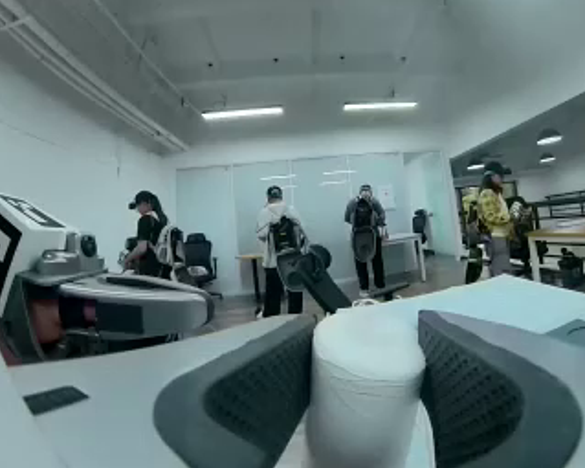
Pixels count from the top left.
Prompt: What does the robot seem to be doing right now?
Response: It seems to be gripping a white cylindrical object between its two jaws.

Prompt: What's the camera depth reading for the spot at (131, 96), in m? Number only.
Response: 3.7

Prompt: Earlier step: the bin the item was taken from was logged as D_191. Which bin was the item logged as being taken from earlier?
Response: The item was logged as being taken from bin D_191.

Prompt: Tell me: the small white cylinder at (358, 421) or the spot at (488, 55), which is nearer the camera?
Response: small white cylinder at (358, 421)

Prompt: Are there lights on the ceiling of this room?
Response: Yes, there are lights on the ceiling.

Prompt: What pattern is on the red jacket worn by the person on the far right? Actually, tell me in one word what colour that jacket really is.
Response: Yellow

